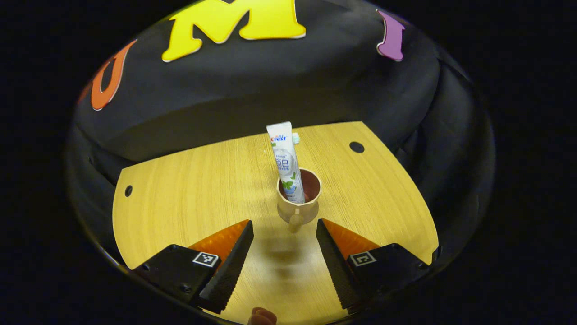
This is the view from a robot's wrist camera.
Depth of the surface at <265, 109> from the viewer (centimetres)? 41.7 cm
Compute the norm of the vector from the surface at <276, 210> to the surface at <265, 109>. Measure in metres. 0.336 m
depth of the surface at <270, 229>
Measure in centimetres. 29.4 cm
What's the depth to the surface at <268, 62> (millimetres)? 291 mm
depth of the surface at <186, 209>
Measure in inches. 11.9 in
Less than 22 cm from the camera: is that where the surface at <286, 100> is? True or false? false
